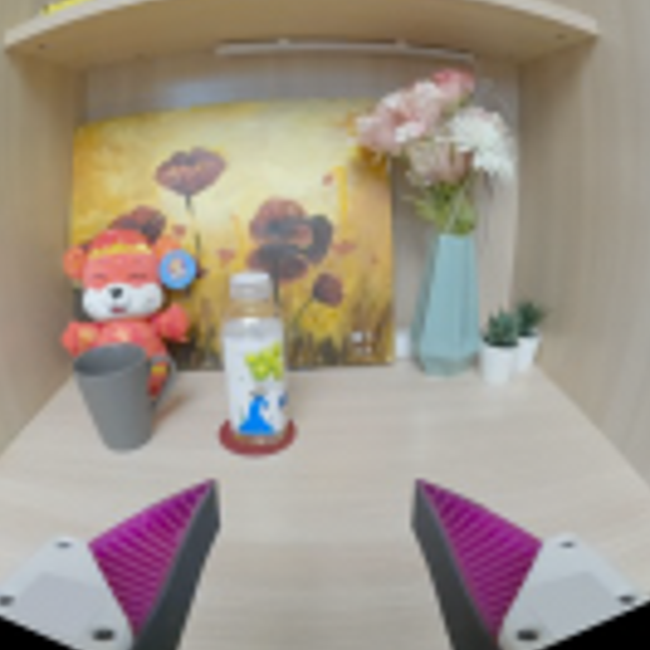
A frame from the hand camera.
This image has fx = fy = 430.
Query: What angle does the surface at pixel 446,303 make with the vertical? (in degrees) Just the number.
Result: 8
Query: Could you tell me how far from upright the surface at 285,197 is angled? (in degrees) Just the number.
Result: 12
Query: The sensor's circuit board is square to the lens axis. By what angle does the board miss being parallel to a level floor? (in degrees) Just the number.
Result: 70
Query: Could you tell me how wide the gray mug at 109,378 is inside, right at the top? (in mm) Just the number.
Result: 81
